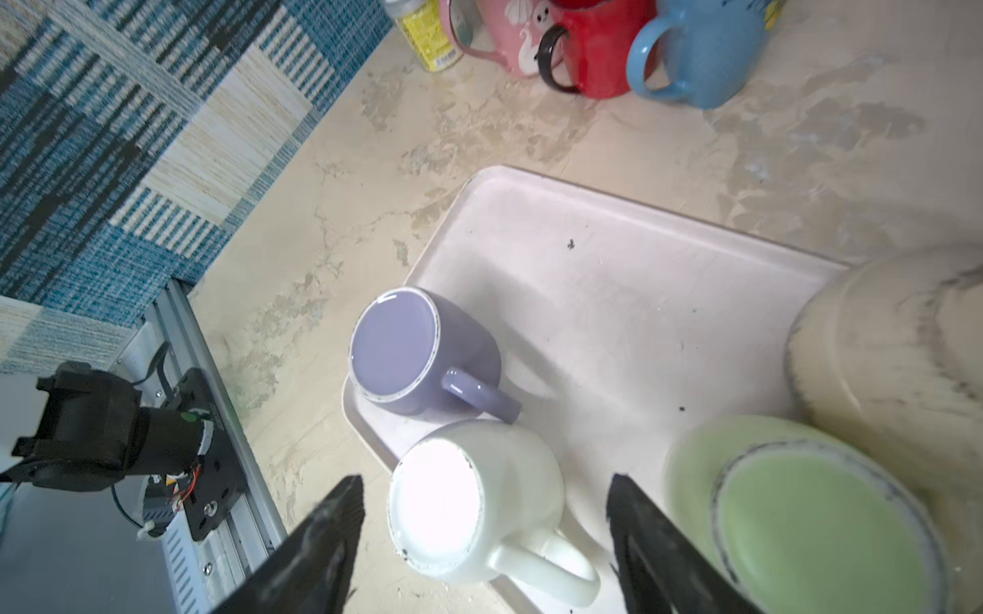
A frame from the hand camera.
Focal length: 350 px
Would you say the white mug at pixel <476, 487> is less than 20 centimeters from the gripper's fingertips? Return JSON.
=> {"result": true}
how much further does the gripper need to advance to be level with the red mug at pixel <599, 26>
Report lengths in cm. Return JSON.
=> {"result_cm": 26.5}
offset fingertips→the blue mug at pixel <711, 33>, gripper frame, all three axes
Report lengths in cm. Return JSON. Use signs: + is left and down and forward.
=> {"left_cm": -15.1, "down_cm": -13.3, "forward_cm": 21.2}
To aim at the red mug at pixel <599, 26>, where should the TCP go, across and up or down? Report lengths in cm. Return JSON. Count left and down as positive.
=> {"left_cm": -9.1, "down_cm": -14.6}
